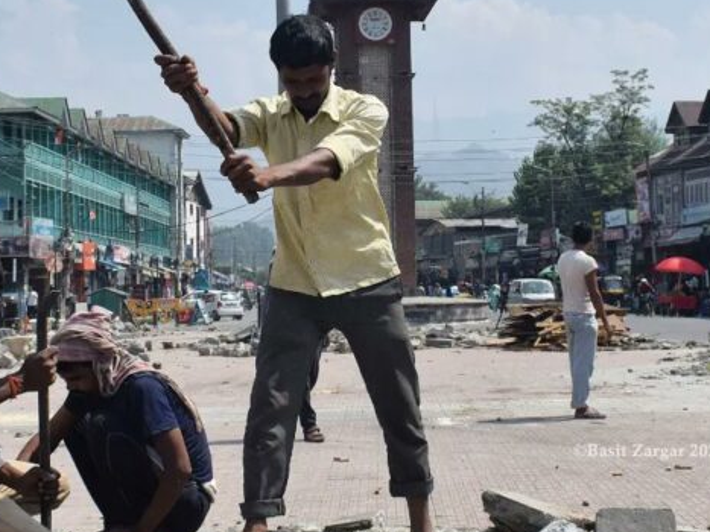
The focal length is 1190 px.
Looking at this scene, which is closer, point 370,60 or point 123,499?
point 123,499

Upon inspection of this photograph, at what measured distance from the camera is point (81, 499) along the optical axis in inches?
286

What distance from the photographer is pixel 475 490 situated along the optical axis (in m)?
7.18

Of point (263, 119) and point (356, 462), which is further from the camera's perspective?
point (356, 462)

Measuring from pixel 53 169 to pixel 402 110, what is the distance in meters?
26.8

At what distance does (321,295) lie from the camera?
429 cm

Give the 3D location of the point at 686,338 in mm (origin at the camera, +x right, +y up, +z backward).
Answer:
(8015, -1747, -28878)

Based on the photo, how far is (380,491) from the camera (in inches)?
285

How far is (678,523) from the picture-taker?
19.7ft

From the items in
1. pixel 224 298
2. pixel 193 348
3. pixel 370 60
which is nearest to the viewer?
pixel 193 348

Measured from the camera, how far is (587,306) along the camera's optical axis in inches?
424

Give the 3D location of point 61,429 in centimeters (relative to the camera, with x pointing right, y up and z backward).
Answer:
(-122, -68, -494)

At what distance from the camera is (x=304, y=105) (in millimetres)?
4413

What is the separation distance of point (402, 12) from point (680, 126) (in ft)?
85.4

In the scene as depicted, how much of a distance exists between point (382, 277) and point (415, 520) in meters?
0.90

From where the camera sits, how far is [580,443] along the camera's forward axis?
9.37 metres

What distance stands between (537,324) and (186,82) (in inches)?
848

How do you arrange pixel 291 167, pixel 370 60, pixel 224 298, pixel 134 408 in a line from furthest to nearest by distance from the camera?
pixel 224 298, pixel 370 60, pixel 134 408, pixel 291 167

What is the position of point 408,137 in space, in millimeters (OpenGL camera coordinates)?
(1963, 4738, -44258)

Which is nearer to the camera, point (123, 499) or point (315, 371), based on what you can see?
point (123, 499)

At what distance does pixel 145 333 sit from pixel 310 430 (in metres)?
31.3

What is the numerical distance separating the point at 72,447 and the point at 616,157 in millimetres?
73497

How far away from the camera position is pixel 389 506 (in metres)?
6.72
